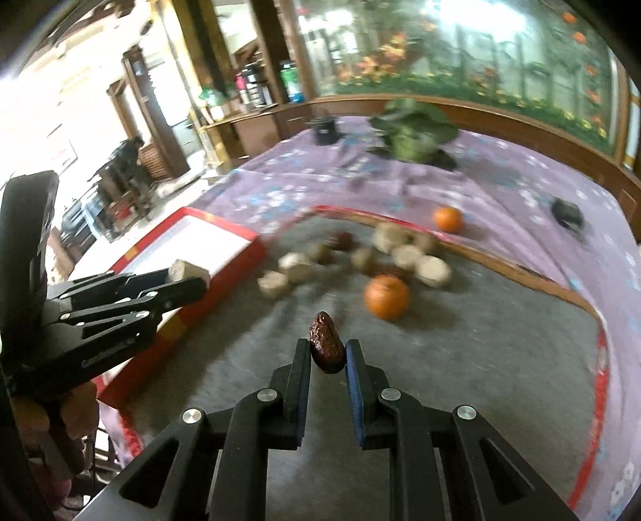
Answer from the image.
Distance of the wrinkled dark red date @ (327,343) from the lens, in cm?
It's 11.3 centimeters away.
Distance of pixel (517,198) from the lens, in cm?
It's 27.0 centimeters away.
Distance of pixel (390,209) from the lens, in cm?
It's 28.9 centimeters away.
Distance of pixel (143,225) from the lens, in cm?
It's 236.0 centimeters away.
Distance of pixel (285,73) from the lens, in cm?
It's 108.0 centimeters away.
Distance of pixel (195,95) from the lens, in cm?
It's 139.8 centimeters away.
